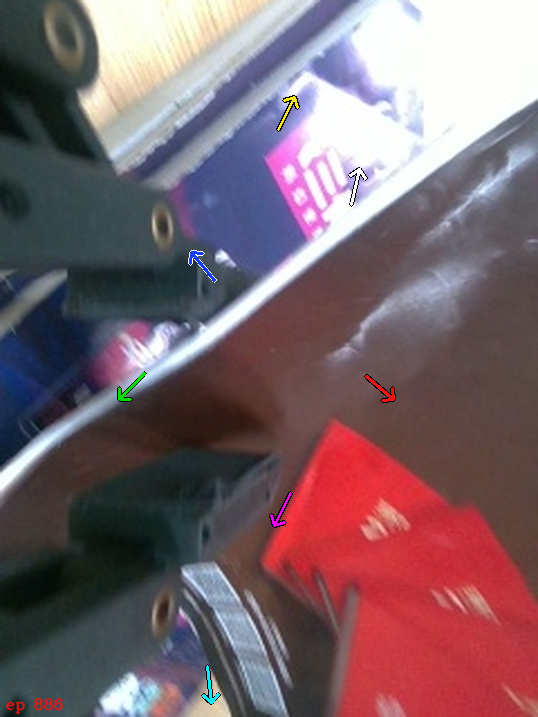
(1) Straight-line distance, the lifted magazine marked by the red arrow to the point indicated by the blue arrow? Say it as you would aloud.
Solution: Six centimetres
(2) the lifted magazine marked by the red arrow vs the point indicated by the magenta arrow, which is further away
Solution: The point indicated by the magenta arrow
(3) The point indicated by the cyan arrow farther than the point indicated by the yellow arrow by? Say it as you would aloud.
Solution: Nineteen centimetres
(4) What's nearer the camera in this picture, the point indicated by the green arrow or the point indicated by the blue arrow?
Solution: The point indicated by the blue arrow
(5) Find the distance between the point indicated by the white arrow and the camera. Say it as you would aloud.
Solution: Eighteen centimetres
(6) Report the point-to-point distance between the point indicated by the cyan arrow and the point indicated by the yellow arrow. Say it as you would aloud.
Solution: Thirty-six centimetres
